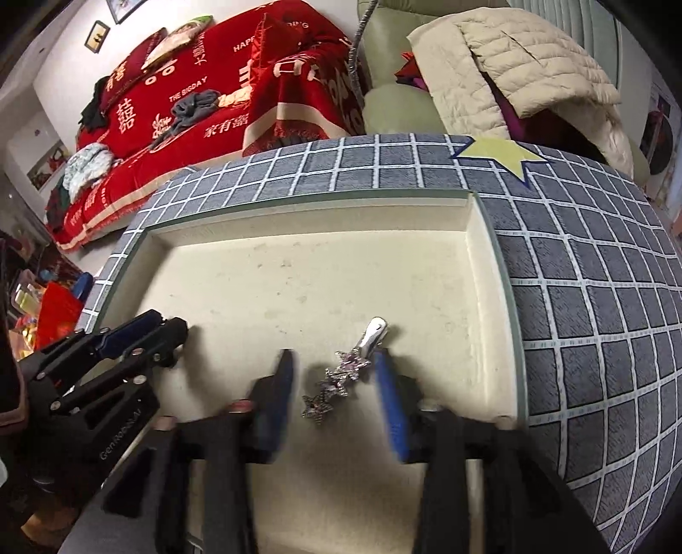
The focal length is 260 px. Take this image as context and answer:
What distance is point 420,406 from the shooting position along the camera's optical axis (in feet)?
0.24

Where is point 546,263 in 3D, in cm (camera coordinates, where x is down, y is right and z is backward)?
(-2.0, 14.9, -13.9)

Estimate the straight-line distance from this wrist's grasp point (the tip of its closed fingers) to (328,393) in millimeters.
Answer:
16

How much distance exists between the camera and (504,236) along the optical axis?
0.16 metres

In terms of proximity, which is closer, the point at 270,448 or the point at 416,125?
the point at 270,448

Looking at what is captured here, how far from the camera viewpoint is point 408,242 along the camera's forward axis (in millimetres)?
170

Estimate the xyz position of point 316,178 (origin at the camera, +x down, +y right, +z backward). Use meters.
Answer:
(-0.109, -0.016, -0.237)

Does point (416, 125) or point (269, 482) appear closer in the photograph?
point (269, 482)

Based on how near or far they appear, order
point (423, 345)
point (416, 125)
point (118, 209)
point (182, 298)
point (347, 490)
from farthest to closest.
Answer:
point (118, 209)
point (416, 125)
point (182, 298)
point (423, 345)
point (347, 490)

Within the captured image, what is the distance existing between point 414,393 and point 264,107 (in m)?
0.83

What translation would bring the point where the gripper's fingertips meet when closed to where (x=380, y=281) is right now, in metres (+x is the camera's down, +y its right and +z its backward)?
(-0.042, 0.027, -0.029)

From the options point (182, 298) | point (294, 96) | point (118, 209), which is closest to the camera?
point (182, 298)

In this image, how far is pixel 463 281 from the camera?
0.482 ft

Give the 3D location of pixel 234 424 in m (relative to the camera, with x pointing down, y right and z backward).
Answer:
(0.038, -0.028, -0.064)

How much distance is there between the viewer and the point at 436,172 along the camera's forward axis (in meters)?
0.21

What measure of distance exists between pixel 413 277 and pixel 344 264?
0.05m

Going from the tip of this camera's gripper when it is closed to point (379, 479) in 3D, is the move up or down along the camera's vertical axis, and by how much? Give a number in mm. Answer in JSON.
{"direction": "down", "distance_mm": 53}

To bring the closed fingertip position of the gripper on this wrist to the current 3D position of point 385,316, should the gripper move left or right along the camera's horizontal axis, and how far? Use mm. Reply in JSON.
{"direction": "right", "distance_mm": 28}

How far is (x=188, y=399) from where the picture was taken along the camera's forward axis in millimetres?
140

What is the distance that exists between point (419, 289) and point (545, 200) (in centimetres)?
16.2

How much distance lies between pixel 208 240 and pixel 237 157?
75.0 cm

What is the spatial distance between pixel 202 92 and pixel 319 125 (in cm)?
85.6

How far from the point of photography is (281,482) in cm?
10.6

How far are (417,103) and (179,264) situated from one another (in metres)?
0.54

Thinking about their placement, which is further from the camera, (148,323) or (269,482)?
(148,323)

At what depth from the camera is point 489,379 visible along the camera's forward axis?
0.11 m

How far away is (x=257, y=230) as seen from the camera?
0.646 feet
